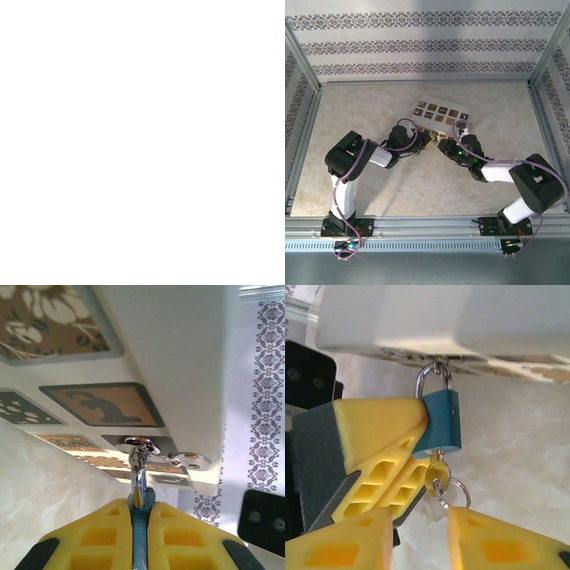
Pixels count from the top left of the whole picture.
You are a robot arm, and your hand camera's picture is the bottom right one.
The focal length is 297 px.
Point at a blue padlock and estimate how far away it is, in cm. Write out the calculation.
Pixel: (441, 423)
Edge pixels: (436, 362), (436, 452)
Size in the image = 452 − 362 = 90 px
True size ≈ 3.8 cm
Distance = focal length × true size / size in the image = 297 × 3.8 / 90 = 12.5 cm
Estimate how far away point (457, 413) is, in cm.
12.0
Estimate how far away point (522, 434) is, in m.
0.159
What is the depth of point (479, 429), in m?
0.186
